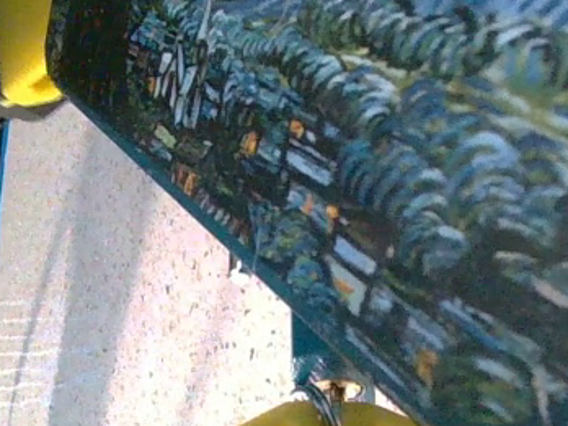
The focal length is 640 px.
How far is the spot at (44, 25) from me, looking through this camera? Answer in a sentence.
Along the camera's viewing axis, the spot at (44, 25) is 193 mm out.
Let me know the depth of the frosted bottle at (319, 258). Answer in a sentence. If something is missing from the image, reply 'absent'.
absent
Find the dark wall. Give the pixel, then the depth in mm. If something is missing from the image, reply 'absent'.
absent
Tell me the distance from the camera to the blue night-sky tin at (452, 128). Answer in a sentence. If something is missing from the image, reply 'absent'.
The distance from the camera to the blue night-sky tin at (452, 128) is 50 mm.
